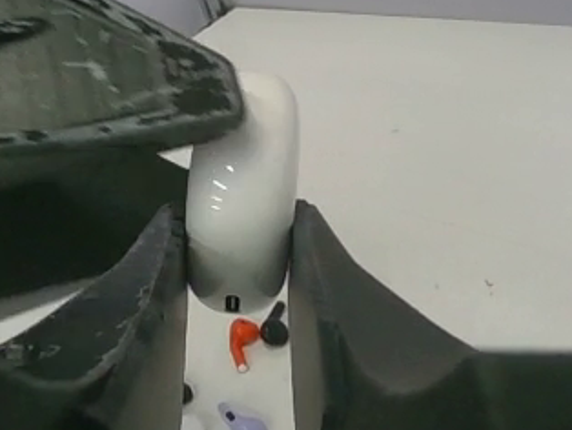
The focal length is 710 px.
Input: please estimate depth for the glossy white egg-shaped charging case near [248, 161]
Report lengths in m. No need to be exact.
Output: 0.13 m
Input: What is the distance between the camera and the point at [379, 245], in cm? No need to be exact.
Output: 44 cm
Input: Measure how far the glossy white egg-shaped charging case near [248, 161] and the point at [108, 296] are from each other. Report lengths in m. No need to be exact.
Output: 0.04 m
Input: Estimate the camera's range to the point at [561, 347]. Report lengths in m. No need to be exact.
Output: 0.35 m
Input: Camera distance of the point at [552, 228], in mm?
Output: 412 mm
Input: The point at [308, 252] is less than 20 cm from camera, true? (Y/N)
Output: Y
